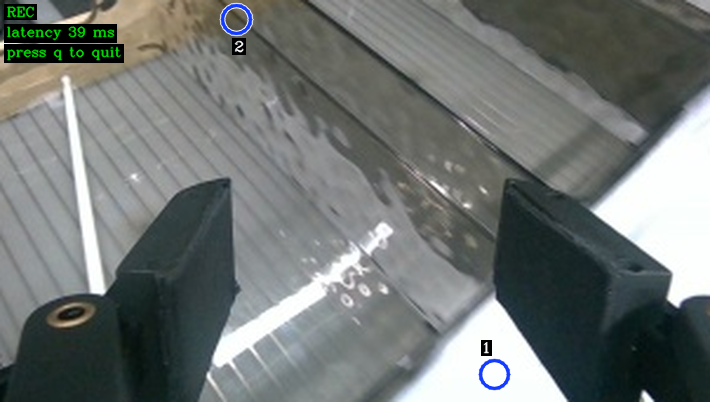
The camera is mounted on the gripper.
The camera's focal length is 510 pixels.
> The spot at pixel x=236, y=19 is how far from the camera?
The spot at pixel x=236, y=19 lies at roughly 231 mm from the camera.
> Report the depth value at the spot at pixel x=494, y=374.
The estimated depth of the spot at pixel x=494, y=374 from the camera is 230 mm.
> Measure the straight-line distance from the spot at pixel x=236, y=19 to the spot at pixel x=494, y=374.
The 3D distance between the spot at pixel x=236, y=19 and the spot at pixel x=494, y=374 comes to 198 mm.
